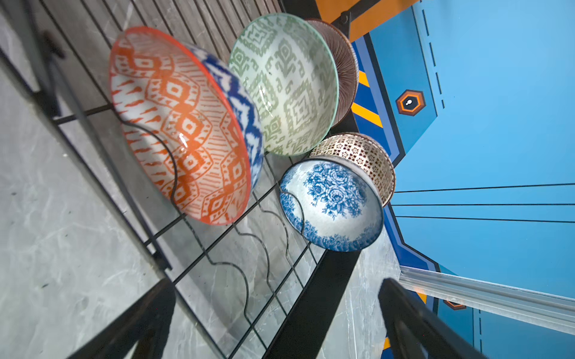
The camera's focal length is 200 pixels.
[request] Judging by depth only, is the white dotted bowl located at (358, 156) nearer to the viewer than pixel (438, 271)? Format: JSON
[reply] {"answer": true}
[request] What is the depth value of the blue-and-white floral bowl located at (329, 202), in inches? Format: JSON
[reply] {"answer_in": 10.9}
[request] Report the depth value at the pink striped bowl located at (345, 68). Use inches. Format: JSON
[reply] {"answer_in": 8.4}
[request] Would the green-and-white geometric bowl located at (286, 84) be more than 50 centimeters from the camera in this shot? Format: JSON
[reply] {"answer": false}
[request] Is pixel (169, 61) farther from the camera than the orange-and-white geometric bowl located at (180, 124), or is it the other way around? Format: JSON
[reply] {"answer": "orange-and-white geometric bowl located at (180, 124)"}
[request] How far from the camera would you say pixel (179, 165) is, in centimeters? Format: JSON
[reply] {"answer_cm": 17.7}
